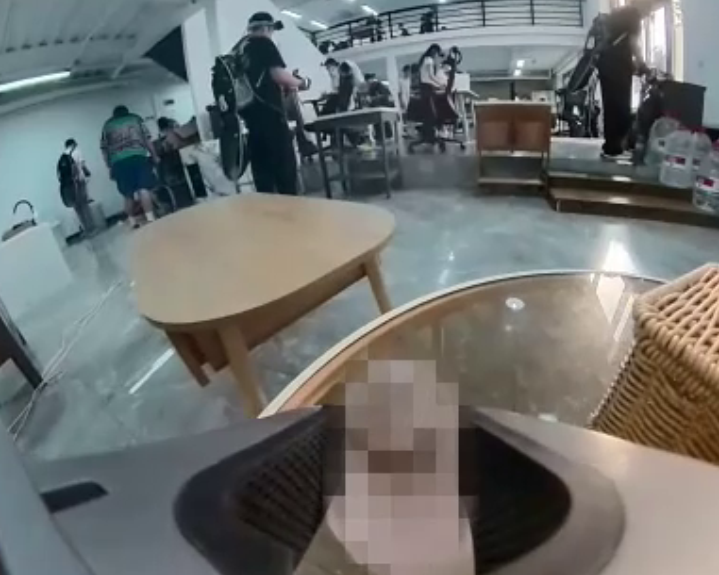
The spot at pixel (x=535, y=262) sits 1.21 m from the camera.
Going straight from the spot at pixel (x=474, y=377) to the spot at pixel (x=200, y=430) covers 0.81 m.
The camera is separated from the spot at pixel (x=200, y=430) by 0.75 m.
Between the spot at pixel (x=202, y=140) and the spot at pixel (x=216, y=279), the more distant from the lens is the spot at pixel (x=202, y=140).
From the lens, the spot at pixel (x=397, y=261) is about 1.44 m away.
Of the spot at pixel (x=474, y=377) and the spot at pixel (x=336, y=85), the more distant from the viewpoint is the spot at pixel (x=336, y=85).
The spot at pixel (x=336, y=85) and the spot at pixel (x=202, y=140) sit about 2.26 m from each other.
